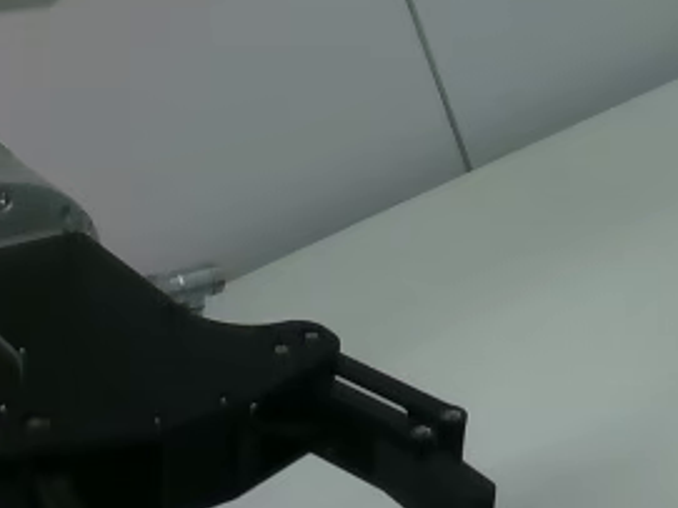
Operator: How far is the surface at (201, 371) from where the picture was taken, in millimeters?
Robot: 360 millimeters
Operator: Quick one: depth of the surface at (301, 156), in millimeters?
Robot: 909 millimeters
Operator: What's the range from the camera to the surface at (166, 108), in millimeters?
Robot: 884 millimeters
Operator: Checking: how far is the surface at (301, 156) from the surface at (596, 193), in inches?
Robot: 8.0 inches
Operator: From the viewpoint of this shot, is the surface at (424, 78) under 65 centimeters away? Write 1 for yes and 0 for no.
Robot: 0
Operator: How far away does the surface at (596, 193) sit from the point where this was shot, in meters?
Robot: 0.783 meters
